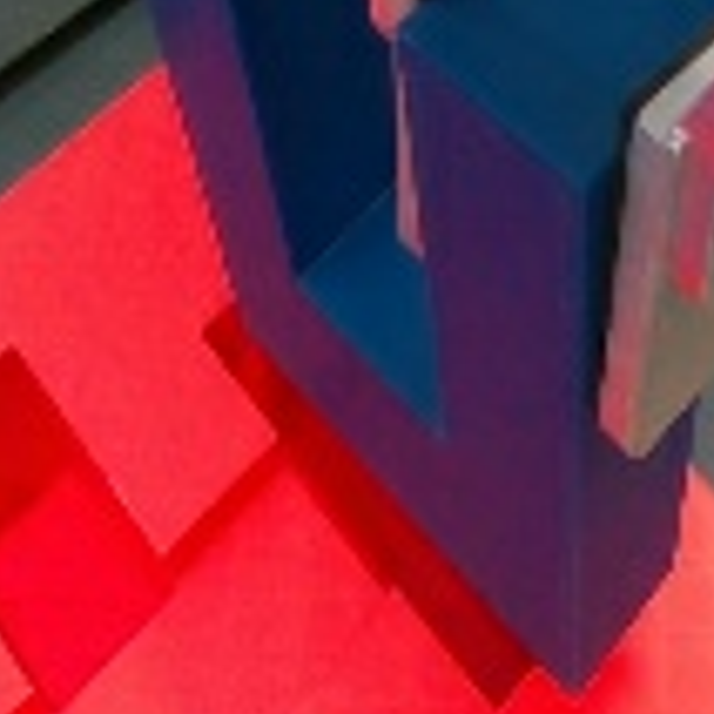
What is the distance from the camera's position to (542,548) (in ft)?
0.55

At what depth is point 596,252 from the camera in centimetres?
12.1

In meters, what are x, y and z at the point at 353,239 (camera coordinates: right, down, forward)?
(0.000, -0.017, 0.206)

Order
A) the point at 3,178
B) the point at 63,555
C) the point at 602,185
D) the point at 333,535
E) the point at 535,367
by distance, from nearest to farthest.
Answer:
the point at 602,185, the point at 535,367, the point at 333,535, the point at 63,555, the point at 3,178

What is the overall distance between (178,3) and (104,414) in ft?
0.32

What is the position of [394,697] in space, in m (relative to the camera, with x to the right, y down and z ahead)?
(0.008, 0.054, 0.220)

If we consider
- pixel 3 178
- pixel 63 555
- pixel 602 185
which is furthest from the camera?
pixel 3 178

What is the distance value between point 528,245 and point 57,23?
29.9cm

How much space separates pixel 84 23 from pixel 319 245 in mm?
228

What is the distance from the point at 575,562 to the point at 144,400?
131 millimetres

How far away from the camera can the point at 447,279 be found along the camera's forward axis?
14.9cm

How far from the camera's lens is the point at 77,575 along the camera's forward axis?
290 mm

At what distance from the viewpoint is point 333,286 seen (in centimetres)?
20.1

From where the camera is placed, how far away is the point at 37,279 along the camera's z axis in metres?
0.28

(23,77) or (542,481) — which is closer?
(542,481)

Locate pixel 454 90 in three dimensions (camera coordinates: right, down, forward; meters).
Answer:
(0.012, -0.023, 0.125)

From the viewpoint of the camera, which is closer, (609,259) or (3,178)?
(609,259)

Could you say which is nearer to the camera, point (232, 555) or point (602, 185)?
point (602, 185)

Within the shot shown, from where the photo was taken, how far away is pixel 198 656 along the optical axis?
9.43 inches

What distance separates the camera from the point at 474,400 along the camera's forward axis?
161 millimetres

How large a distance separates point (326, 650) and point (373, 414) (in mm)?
56

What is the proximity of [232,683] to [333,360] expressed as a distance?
6.6cm

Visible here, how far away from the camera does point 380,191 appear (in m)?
0.21
